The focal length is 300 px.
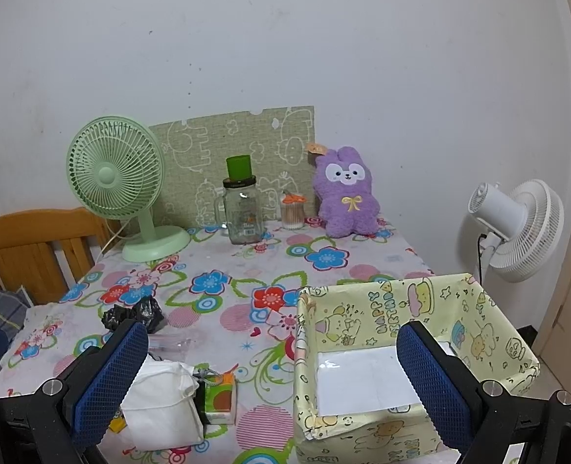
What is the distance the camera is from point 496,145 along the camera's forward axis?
28.68 inches

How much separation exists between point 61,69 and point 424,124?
103.0 cm

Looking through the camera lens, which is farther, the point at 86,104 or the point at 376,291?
the point at 86,104

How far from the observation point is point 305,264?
21.93 inches

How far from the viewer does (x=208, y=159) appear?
730 millimetres

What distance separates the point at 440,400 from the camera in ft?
0.24

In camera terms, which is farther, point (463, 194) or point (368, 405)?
point (463, 194)

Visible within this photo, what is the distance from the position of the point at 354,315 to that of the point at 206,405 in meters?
0.18

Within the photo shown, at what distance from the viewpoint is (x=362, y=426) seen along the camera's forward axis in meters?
0.15

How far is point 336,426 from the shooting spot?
156 mm

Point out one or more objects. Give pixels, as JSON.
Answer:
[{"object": "yellow box", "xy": [391, 331]}]

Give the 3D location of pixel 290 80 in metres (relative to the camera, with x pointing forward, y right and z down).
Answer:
(0.665, 0.015, -0.366)

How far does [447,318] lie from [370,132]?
1.782 ft

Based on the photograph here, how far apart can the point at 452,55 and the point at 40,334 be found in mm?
1140

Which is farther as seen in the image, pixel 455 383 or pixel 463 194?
pixel 463 194

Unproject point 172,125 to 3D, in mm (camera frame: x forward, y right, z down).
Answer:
(691, -281, -272)

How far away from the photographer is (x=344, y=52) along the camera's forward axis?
2.101 feet

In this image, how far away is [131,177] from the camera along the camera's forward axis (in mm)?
512
